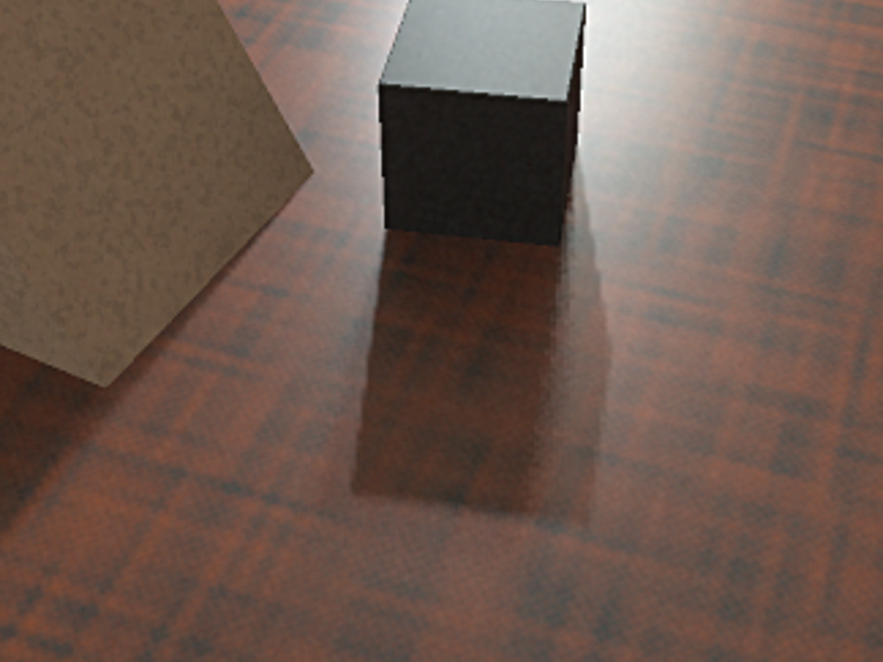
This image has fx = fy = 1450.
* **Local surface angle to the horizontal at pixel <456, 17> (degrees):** 0°
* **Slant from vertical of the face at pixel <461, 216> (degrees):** 0°
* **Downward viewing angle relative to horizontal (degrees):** 44°
